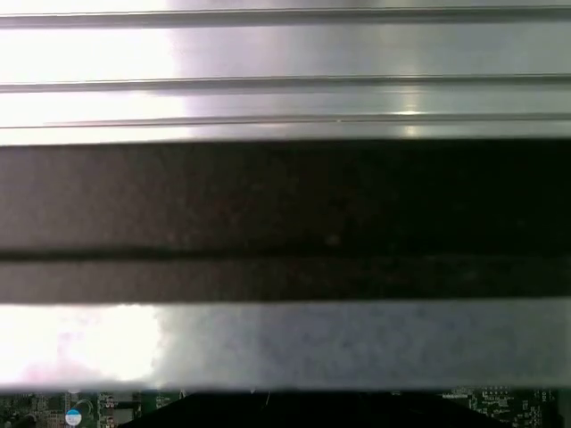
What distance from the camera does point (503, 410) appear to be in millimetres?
173

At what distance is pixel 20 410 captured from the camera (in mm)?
174

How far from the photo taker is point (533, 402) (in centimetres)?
17.3

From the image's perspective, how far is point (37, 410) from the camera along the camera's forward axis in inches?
6.85

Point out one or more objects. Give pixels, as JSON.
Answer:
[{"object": "dark case wall", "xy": [286, 204]}]

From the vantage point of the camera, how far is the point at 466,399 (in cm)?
17.3

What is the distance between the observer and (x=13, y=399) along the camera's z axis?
174mm

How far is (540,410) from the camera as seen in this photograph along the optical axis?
6.79 inches
